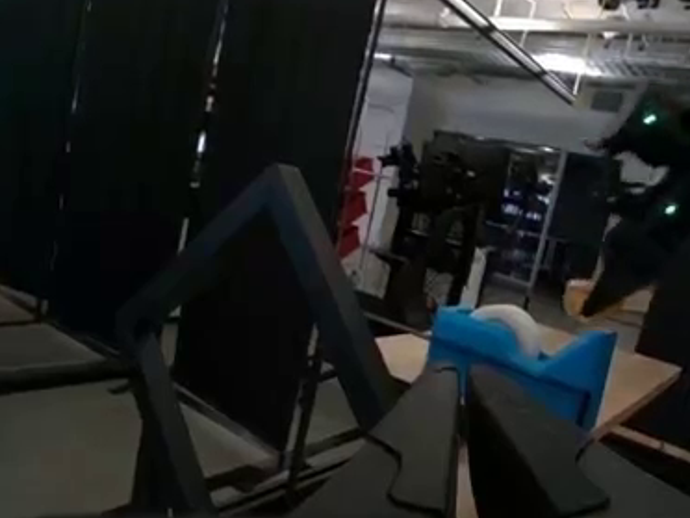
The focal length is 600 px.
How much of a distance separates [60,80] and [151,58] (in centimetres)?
63.1

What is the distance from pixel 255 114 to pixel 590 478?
6.965ft

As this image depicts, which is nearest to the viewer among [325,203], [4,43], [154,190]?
[325,203]

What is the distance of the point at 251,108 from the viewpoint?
2.108m

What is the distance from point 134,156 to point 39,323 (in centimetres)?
111.7

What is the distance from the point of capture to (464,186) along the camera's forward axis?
3344 mm

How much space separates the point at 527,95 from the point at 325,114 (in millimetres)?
2594

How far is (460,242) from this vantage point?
3.297 metres

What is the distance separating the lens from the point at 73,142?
9.052 ft

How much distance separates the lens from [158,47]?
94.16 inches

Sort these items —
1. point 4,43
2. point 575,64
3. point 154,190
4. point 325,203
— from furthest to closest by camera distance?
point 575,64 → point 4,43 → point 154,190 → point 325,203

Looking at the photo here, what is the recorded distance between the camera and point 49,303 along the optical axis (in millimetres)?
2943

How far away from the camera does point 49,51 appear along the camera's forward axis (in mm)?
2832

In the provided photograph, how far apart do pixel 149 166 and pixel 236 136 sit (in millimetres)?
490

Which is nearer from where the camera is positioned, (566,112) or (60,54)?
(60,54)

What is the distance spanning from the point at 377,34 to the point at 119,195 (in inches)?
53.18

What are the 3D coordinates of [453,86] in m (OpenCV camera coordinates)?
(0.784, -1.228, 4.286)

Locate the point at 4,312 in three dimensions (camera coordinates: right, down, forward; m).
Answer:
(-1.679, 0.272, 3.125)

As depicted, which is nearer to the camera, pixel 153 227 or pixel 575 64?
pixel 153 227

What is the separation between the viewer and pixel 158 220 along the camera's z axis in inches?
95.65

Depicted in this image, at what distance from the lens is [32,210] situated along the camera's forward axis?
2.988 m

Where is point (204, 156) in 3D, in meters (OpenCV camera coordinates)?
(-0.504, -0.370, 2.270)

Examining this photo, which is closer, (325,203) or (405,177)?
(325,203)
